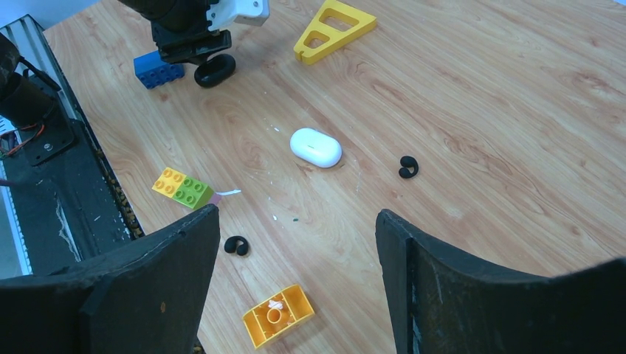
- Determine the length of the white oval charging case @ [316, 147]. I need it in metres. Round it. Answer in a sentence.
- The span of the white oval charging case @ [316, 147] along its longest direction is 0.07 metres.
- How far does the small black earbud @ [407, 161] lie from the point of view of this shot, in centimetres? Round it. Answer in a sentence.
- The distance from the camera to the small black earbud @ [407, 161] is 37 centimetres.
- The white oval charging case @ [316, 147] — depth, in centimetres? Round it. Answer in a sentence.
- The estimated depth of the white oval charging case @ [316, 147] from the camera is 38 centimetres.
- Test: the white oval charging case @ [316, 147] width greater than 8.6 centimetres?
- No
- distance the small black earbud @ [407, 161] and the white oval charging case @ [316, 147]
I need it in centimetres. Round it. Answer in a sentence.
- A straight line from the small black earbud @ [407, 161] to the white oval charging case @ [316, 147] would be 11 centimetres long.
